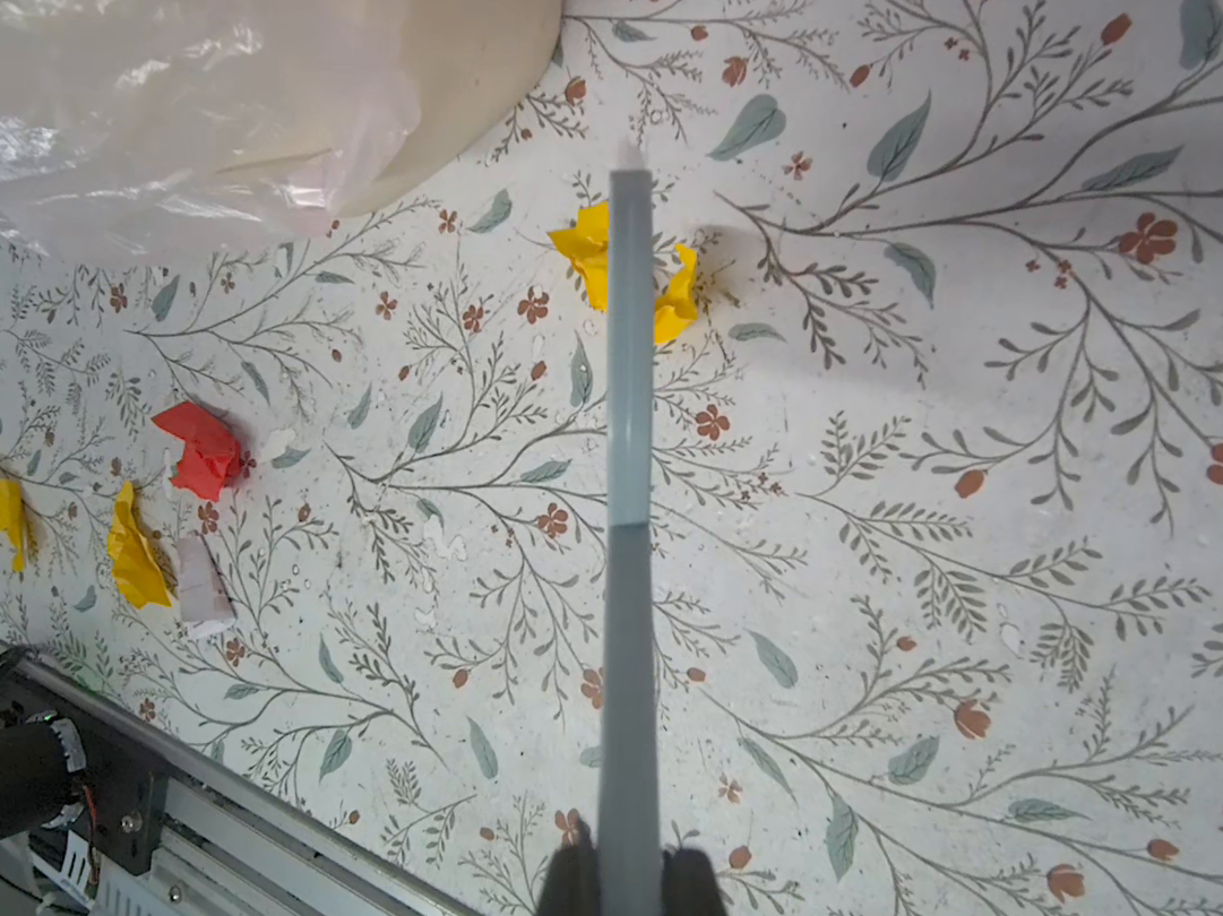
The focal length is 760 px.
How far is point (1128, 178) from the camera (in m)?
0.26
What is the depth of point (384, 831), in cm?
39.8
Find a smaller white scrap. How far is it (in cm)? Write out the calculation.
Location: (207, 614)
Endpoints: (178, 542), (215, 635)
Size in pixels = √((215 − 178)² + (635 − 542)²) = 100 px
Physical size ≈ 5.8 cm
Distance from the camera = focal length × physical size ÷ size in pixels = 760 × 5.8 ÷ 100 = 44.1 cm
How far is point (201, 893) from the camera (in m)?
0.46
